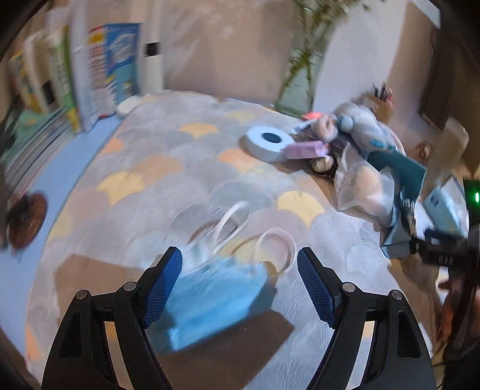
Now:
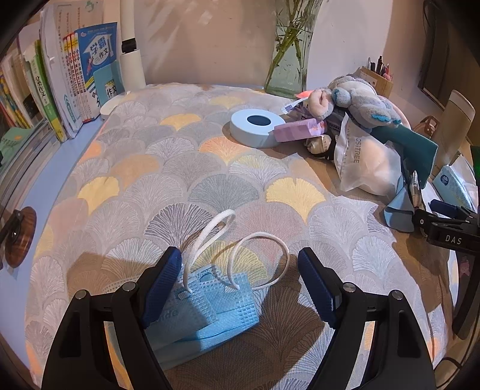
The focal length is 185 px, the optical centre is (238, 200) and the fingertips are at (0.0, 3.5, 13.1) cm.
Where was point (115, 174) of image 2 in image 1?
[138, 170]
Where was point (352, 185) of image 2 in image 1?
[348, 205]
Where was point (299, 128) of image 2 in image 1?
[308, 149]
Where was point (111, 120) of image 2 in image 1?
[131, 119]
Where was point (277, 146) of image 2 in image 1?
[285, 162]
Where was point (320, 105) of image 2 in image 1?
[326, 129]
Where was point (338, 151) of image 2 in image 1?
[338, 176]
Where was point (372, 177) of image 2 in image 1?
[366, 199]
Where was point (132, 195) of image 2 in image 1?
[156, 192]
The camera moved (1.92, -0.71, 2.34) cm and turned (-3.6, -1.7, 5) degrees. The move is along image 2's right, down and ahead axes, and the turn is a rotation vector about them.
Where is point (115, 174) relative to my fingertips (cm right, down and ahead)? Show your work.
Same point in image 1: (138, 170)
Lens distortion: too large to triangulate
Estimated depth: about 15.7 cm
Right of the camera: about -12.6 cm
Down from the camera: about -2.6 cm
Offset = (right, down, depth) - fingertips = (-12.6, -2.6, 15.7) - (0.0, 3.5, 13.1) = (-12.6, -6.1, 2.6) cm
Between the fingers? no
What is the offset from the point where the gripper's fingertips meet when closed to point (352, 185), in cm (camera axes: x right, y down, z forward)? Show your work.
Same point in image 1: (348, 205)
Lens distortion: too large to triangulate
Estimated depth: about 14.9 cm
Right of the camera: about 10.7 cm
Down from the camera: about -1.4 cm
Offset = (right, down, depth) - fingertips = (10.7, -1.4, 14.9) - (0.0, 3.5, 13.1) = (10.7, -4.9, 1.8) cm
Between the fingers? no
